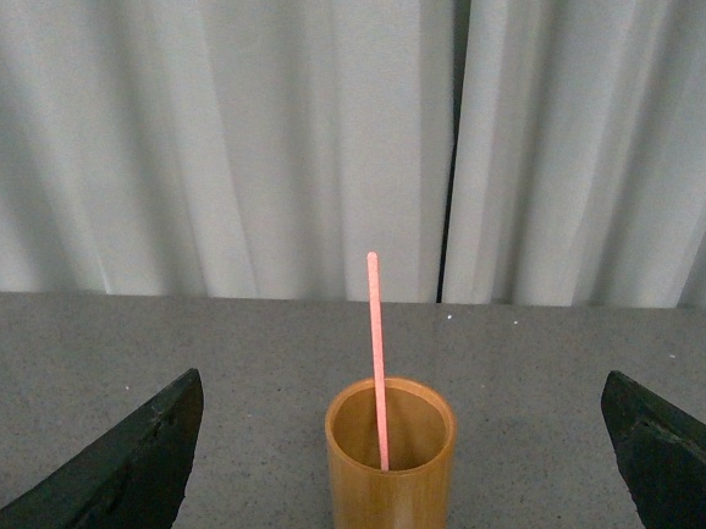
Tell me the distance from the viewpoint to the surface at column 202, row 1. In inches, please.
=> Approx. 18.8 inches
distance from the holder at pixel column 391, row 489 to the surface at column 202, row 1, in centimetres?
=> Approx. 46.7 centimetres
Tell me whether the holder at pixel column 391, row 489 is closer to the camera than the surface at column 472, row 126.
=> Yes
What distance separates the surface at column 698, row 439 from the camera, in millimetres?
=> Approx. 76 millimetres
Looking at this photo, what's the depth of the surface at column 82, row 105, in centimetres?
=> Approx. 55.3 centimetres
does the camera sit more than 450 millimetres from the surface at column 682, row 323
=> Yes
